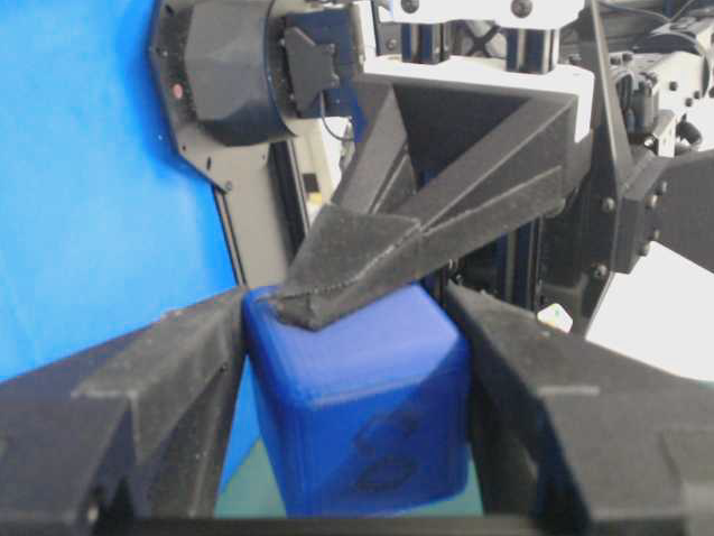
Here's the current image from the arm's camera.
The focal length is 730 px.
Estimate depth: point 66,236. Measure in mm. Just the number. -> 480
Estimate depth: point 149,366. Measure in mm. Just the number. -> 102
Estimate depth: point 665,167. Measure in mm. Just the number. -> 239
Estimate depth: point 485,83. Measure in mm. Just the number. -> 190
